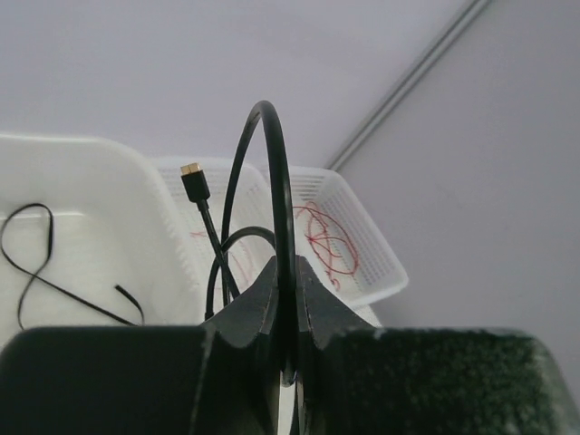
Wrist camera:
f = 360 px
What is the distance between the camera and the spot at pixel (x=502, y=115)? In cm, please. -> 68.1
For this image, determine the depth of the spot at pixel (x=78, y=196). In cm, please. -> 54.5
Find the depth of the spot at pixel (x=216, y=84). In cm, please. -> 54.2
